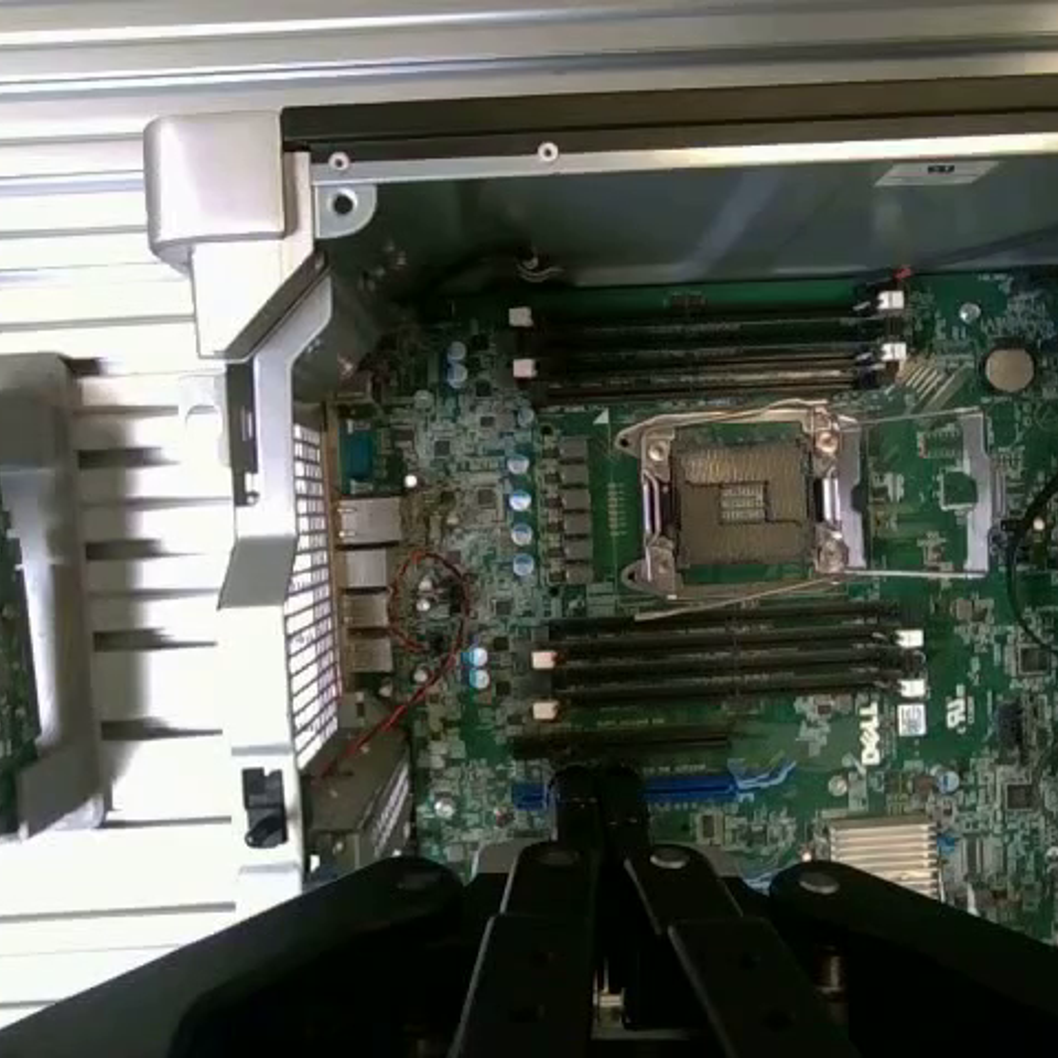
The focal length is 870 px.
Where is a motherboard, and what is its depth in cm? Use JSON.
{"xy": [686, 534], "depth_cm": 35.8}
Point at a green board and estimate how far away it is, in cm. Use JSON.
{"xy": [959, 761], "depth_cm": 36.3}
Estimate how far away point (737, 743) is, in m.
0.363
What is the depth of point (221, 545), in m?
0.378
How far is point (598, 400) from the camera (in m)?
0.355
